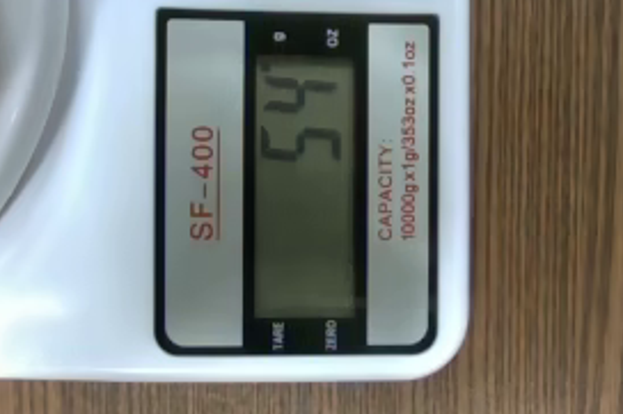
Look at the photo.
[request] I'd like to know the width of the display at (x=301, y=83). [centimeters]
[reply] Just about 1.9 centimeters.
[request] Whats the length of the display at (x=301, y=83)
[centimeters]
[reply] Maybe 5.1 centimeters.
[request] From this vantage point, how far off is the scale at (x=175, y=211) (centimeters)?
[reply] 14.6 centimeters or so.
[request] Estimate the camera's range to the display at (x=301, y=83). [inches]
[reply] Roughly 5.8 inches from the viewpoint.
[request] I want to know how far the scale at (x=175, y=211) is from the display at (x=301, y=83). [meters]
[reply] They're about 0.035 meters apart.
